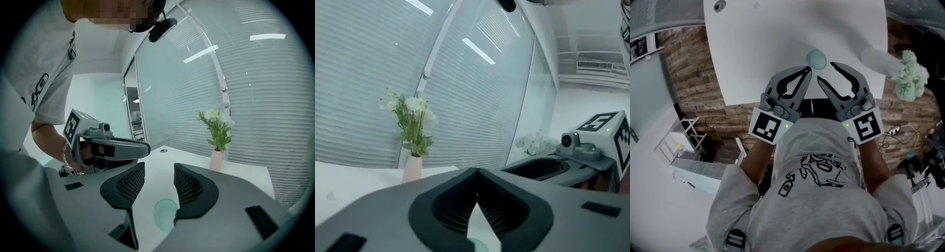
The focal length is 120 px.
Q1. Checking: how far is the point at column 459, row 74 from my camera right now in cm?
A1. 64.6cm.

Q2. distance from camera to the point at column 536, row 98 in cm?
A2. 160.8cm.

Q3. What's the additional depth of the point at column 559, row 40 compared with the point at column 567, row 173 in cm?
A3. 188.8cm.

